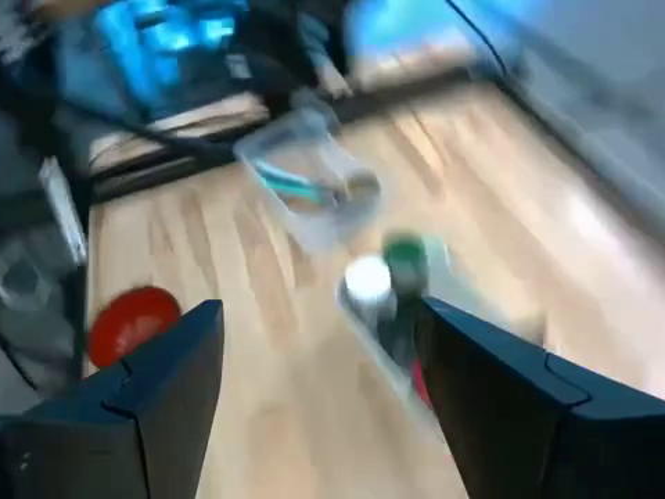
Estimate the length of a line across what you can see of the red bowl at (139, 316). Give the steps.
Physical span ≈ 10.9 cm
Edge pixels: (89, 346), (171, 295)
Span in pixels = √((171 − 89)² + (346 − 295)²) = 97 px
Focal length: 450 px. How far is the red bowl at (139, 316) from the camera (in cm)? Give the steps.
Depth = focal length × physical span ÷ span in pixels = 450 × 10.9 ÷ 97 = 50.6 cm
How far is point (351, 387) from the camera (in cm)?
50.4
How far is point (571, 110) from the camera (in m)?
0.775
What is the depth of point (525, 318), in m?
0.530
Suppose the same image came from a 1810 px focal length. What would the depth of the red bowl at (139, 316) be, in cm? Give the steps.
Depth = focal length × physical span ÷ span in pixels = 1810 × 10.9 ÷ 97 = 203.4 cm
